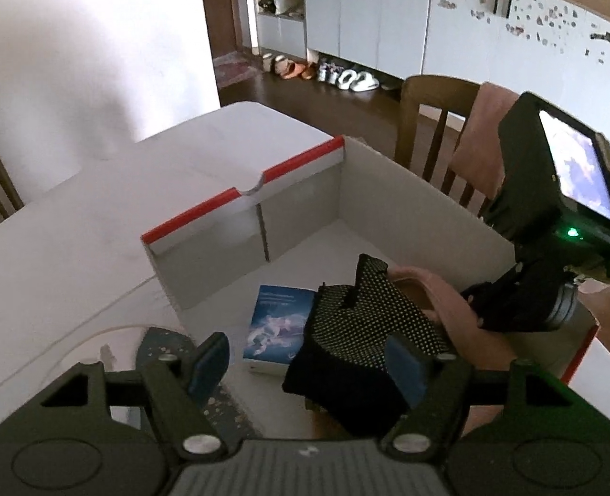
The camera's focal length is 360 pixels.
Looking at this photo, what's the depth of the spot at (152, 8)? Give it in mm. Roughly 940 mm.
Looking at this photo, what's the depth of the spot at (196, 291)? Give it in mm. Roughly 326 mm.
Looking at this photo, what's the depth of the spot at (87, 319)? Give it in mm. Roughly 329 mm.
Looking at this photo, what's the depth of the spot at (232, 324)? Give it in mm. Roughly 321 mm.
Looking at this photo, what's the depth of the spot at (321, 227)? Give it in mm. Roughly 394 mm.
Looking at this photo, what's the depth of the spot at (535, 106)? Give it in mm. Roughly 153 mm.
